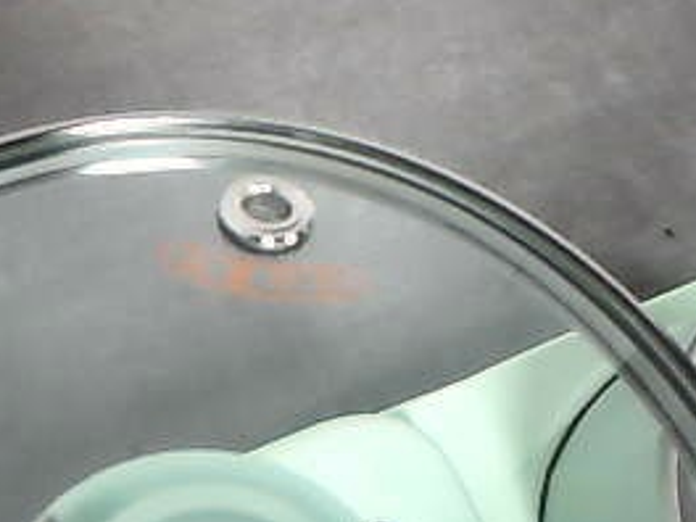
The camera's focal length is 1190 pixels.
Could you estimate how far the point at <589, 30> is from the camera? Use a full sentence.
The distance between the lens and the point at <589, 30> is 51.7 cm.
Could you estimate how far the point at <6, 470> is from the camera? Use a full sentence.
The distance between the lens and the point at <6, 470> is 40.0 cm.
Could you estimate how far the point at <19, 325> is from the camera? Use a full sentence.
The distance between the lens and the point at <19, 325> is 42.3 cm.
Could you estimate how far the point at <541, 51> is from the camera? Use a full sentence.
The distance between the lens and the point at <541, 51> is 50.8 cm.
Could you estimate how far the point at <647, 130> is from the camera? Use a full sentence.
The distance between the lens and the point at <647, 130> is 50.4 cm.
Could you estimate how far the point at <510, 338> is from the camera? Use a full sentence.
The distance between the lens and the point at <510, 338> is 43.1 cm.
